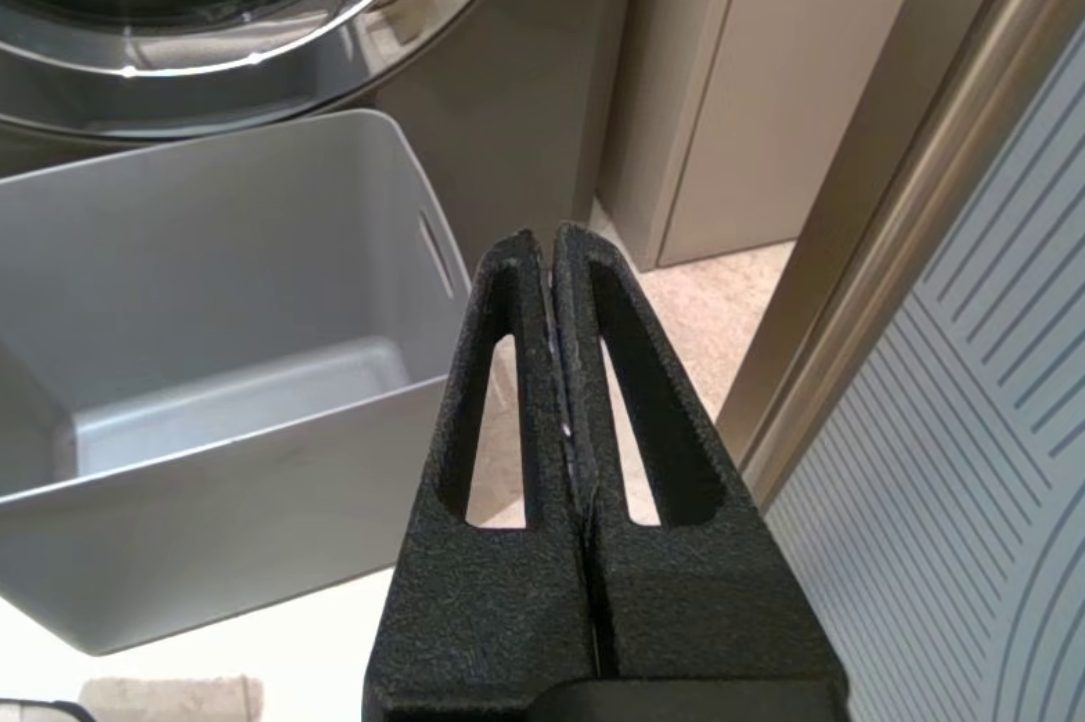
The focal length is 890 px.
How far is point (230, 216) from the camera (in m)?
0.709
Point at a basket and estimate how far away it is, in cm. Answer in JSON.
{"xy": [168, 375], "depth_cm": 82.3}
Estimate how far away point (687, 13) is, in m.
0.709
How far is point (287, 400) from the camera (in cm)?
85.6
